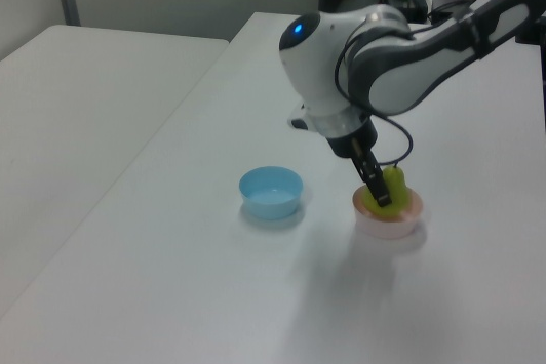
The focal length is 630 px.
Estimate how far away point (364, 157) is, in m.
0.969
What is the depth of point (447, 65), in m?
0.769
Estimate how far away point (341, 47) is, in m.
0.861
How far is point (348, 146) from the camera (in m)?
0.953
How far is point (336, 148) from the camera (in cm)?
96.9
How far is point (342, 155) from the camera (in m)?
0.974
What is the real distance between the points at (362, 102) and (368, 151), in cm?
17.7
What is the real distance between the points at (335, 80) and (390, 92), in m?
0.113
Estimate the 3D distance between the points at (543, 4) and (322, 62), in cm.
27.1
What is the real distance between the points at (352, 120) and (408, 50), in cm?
17.1
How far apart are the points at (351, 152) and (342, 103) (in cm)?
9.7
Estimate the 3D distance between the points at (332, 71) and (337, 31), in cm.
5.4
